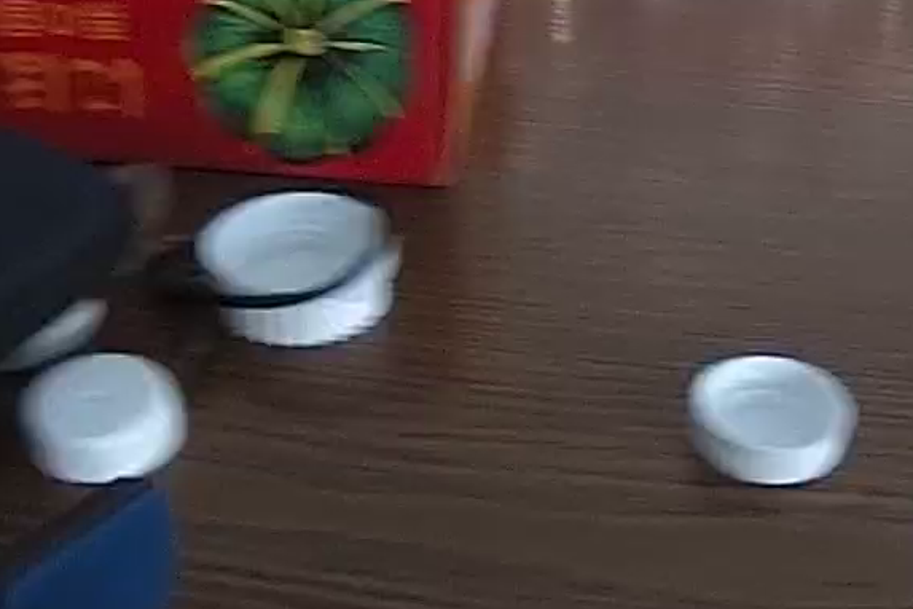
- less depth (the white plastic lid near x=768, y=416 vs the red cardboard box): white plastic lid
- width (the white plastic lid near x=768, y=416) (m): 0.033
